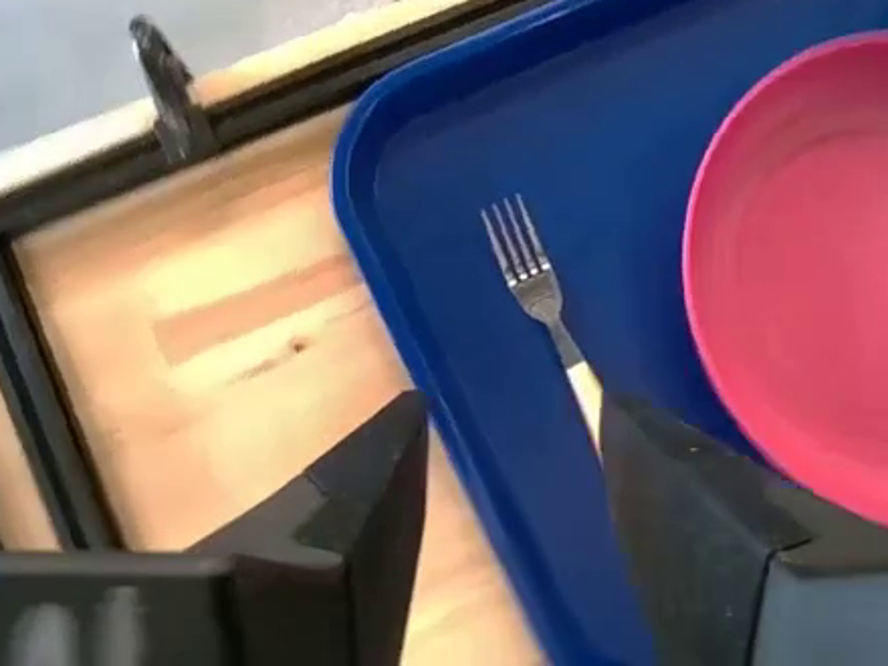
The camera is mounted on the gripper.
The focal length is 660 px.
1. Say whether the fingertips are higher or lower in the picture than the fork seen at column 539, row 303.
lower
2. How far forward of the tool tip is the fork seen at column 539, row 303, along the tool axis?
22.5 centimeters
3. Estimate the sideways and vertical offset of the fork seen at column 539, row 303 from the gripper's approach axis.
2.9 centimeters to the right, 5.9 centimeters down
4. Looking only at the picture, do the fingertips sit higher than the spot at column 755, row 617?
yes
